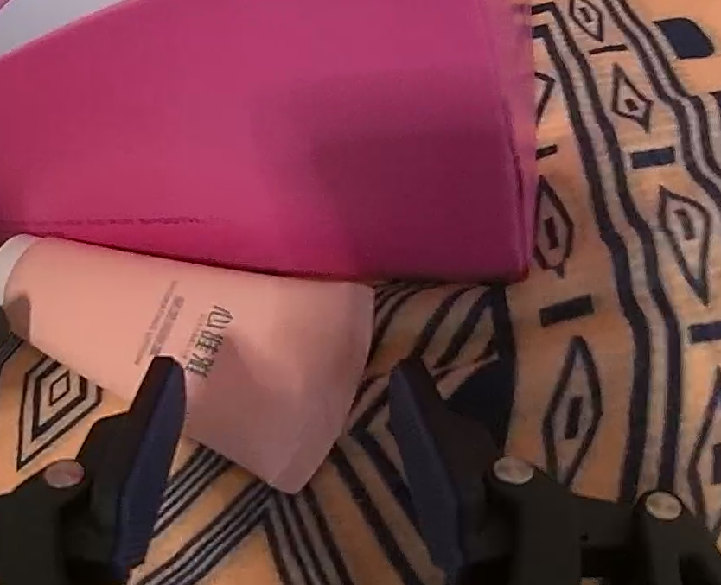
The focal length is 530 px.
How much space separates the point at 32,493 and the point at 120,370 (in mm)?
88

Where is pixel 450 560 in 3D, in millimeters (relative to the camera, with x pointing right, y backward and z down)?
(15, -74, 41)

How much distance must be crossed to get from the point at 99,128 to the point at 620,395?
0.151m

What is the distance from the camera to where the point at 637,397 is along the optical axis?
0.117 m

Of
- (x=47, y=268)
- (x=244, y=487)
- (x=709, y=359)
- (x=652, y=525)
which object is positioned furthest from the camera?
(x=47, y=268)

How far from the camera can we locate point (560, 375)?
0.414ft

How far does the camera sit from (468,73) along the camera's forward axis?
8.9cm

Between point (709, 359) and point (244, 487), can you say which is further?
point (244, 487)

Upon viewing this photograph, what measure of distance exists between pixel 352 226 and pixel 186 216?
0.054 meters

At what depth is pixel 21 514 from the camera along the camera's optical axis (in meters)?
0.060

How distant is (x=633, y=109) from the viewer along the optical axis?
166 millimetres

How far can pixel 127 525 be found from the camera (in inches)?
2.68

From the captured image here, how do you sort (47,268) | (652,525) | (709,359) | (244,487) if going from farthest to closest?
(47,268), (244,487), (709,359), (652,525)

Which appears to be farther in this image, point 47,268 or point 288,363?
point 47,268

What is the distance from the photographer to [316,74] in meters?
0.097

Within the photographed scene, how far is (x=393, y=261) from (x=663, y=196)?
0.086 meters

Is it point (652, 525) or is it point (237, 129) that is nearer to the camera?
point (652, 525)

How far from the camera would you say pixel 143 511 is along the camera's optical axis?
0.247ft

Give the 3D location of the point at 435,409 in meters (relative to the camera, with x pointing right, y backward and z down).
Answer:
(0.015, -0.101, 0.023)

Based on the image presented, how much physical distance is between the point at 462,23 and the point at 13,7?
12.31 inches

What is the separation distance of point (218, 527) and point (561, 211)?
0.443 ft

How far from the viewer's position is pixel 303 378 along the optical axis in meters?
0.130

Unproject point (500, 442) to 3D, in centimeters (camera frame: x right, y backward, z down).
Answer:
(3.5, -12.3, 3.7)
